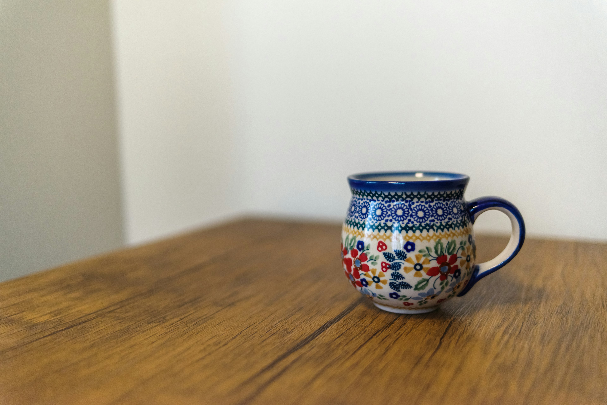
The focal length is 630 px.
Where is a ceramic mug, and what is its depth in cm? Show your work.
Location: (417, 239)
Edge pixels: (341, 243), (523, 234)
Apparent size = sqrt((523 - 341)^2 + (243 - 234)^2) = 182 px
Physical size ≈ 11.8 cm
Distance from the camera = focal length * physical size / apparent size = 630 * 11.8 / 182 = 40.8 cm
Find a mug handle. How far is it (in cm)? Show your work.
Location: (512, 244)
Edge pixels: (464, 294), (503, 199)
Apparent size = sqrt((503 - 464)^2 + (294 - 199)^2) = 103 px
Physical size ≈ 6.9 cm
Distance from the camera = focal length * physical size / apparent size = 630 * 6.9 / 103 = 42.2 cm
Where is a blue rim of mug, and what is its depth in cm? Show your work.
Location: (408, 186)
Edge pixels: (348, 182), (467, 182)
Apparent size = 467 - 348 = 119 px
Physical size ≈ 7.7 cm
Distance from the camera = focal length * physical size / apparent size = 630 * 7.7 / 119 = 40.8 cm
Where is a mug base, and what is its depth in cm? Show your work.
Location: (405, 309)
Edge pixels: (373, 304), (437, 308)
Apparent size = sqrt((437 - 373)^2 + (308 - 304)^2) = 64 px
Physical size ≈ 4.3 cm
Distance from the camera = focal length * physical size / apparent size = 630 * 4.3 / 64 = 42.3 cm
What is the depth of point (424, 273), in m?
0.40
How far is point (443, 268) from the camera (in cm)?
40.2
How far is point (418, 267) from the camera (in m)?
0.40
